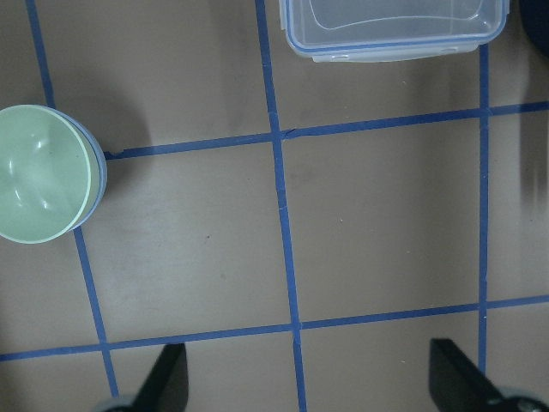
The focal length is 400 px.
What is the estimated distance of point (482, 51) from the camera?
0.433 m

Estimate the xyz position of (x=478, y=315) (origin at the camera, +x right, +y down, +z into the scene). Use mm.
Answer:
(256, 136, 502)

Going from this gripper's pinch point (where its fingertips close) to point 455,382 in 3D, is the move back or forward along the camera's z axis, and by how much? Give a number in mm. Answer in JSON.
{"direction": "back", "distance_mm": 36}

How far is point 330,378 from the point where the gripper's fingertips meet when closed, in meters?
0.398

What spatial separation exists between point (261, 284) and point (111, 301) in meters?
0.186

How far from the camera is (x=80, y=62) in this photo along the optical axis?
434 mm

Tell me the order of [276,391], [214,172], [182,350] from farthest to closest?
1. [276,391]
2. [214,172]
3. [182,350]

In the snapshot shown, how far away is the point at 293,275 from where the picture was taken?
1.595 ft

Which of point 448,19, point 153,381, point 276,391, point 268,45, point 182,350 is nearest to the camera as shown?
point 153,381

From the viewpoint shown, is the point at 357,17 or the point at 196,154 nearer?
the point at 357,17

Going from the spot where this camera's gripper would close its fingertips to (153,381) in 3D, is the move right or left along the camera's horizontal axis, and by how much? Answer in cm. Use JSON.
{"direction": "left", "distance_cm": 4.8}

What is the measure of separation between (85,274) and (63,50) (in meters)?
0.257

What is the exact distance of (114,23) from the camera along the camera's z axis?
425 millimetres

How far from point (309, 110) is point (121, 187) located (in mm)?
233

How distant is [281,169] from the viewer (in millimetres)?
458

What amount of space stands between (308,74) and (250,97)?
0.068 m

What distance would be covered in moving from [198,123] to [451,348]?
14.64 inches

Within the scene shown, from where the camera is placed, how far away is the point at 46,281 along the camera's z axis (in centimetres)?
48.5

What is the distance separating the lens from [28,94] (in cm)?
44.4

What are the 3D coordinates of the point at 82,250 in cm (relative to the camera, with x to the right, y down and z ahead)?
(-23.1, 5.1, 47.7)

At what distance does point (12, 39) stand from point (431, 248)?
1.743 feet

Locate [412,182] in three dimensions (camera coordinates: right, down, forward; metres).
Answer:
(0.158, -0.029, 0.461)

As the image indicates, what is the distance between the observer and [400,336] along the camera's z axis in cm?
50.6

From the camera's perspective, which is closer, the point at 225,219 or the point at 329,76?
the point at 329,76

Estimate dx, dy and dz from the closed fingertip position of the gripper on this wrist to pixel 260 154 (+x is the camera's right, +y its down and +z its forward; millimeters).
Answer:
(-30, -119, 294)

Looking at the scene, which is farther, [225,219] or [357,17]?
[225,219]

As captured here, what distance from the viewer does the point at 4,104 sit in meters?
0.447
